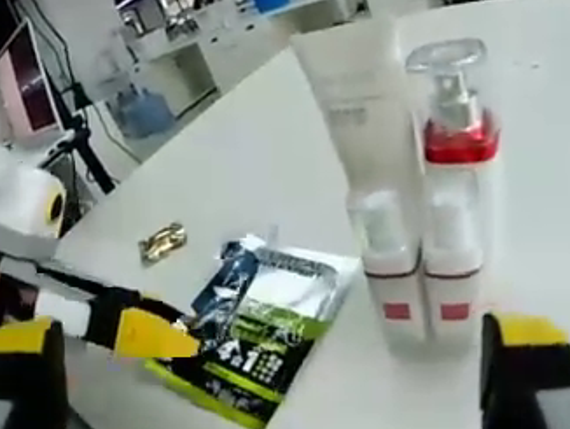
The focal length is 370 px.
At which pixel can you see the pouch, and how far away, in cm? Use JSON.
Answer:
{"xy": [257, 328], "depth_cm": 27.7}

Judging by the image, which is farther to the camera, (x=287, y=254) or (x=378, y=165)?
(x=287, y=254)

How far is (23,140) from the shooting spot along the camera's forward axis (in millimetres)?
714

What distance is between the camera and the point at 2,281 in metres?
0.177

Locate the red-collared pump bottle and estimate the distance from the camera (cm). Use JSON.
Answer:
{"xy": [450, 179], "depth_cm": 15.2}

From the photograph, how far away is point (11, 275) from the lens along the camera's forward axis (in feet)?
0.593

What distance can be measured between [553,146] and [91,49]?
4.297m

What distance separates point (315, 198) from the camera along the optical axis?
0.393m

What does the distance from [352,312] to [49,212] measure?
0.228 m

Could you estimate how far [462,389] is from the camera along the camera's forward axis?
0.181 meters

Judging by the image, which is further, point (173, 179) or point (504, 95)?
point (173, 179)

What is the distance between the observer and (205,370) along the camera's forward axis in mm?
260

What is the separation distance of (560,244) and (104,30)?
4.427 meters

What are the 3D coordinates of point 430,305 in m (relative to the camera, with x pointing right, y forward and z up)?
(0.074, 0.175, -0.048)

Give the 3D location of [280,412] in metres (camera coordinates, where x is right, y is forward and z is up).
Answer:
(-0.002, 0.216, -0.131)

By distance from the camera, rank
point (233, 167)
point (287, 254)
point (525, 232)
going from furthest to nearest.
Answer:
point (233, 167) > point (287, 254) > point (525, 232)

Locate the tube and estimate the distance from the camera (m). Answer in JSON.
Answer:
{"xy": [354, 118], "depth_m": 0.183}

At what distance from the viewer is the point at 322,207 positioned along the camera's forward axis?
0.376 metres

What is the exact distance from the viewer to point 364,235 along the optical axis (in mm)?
169

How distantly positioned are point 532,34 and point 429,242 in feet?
2.107
